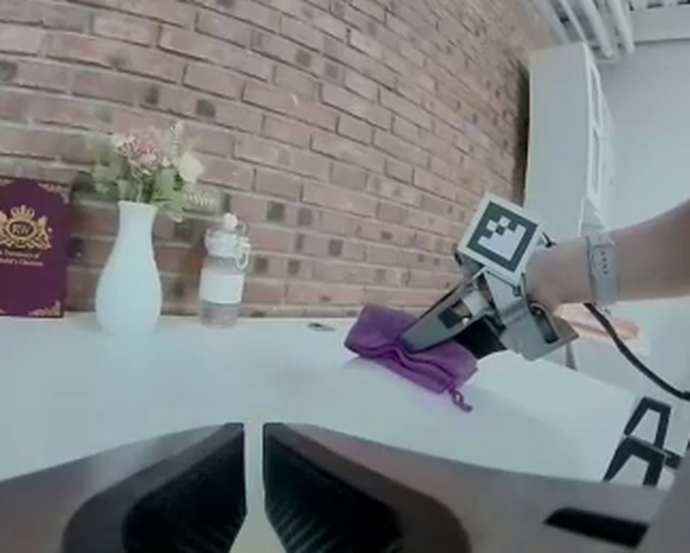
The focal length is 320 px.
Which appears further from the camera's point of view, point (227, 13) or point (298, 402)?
point (227, 13)

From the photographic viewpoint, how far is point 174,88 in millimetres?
469

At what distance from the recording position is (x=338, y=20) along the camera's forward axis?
0.672 m

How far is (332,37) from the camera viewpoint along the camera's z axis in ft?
2.198

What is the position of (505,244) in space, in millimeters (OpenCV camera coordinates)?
(151, -29, 304)

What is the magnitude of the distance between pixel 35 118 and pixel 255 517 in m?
0.616

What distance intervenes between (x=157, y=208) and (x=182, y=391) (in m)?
0.270

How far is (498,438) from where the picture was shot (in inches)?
14.84

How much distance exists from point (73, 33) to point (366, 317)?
651 millimetres

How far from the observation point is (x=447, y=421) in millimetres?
398

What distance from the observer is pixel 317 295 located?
2.575 feet

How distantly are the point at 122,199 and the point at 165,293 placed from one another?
0.712 feet

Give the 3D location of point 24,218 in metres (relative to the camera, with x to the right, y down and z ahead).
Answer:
(-0.460, -0.086, 0.317)

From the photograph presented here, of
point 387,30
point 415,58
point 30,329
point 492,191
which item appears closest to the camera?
point 30,329

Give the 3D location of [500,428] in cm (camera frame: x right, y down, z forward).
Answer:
(21.2, 19.5, 40.8)

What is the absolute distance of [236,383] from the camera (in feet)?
1.211

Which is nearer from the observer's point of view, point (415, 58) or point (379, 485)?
point (379, 485)

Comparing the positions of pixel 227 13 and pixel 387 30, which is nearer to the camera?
pixel 227 13

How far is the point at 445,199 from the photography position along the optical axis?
3.487ft

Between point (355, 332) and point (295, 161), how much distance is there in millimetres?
438

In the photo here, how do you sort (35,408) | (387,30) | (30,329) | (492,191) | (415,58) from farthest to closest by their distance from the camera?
(492,191) > (415,58) > (387,30) > (30,329) > (35,408)

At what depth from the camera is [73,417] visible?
20.7 centimetres

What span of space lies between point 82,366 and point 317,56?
75.8 centimetres
